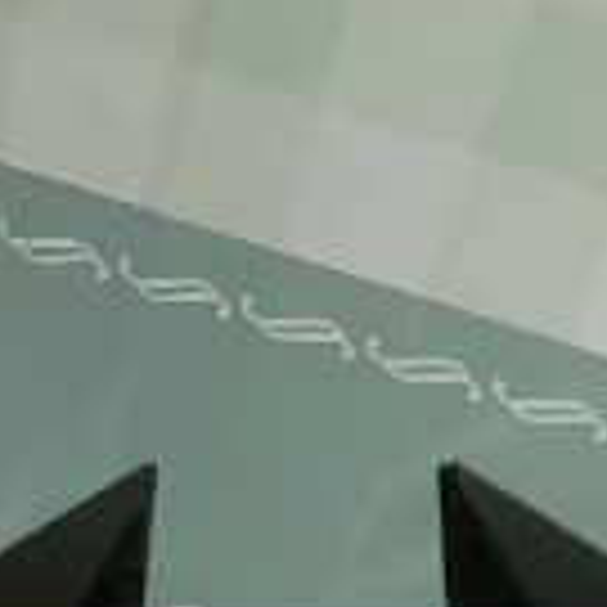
What's the depth of point [420, 69] in this frame in millimetres?

261 millimetres

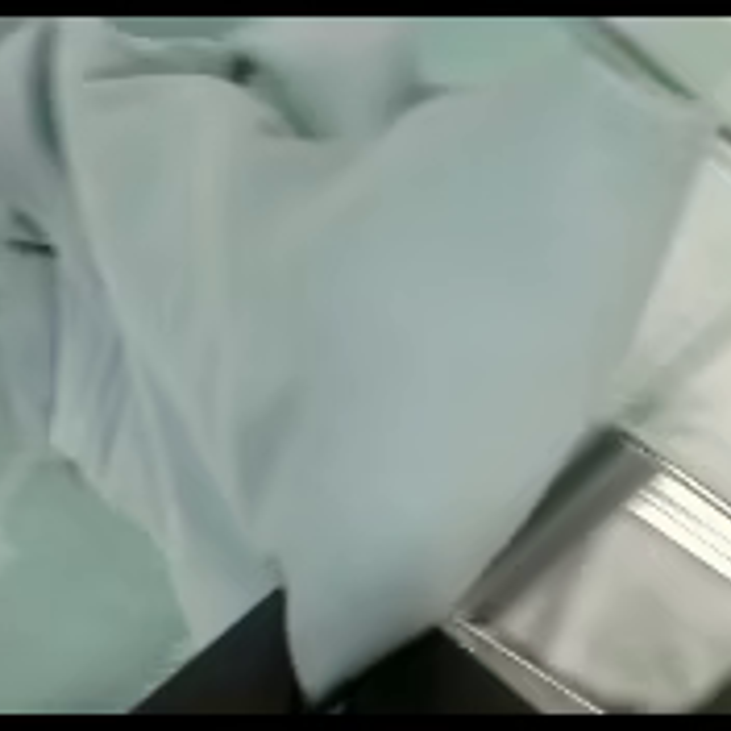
What's the depth of point [720, 80] in this frame in millimetres?

354 millimetres

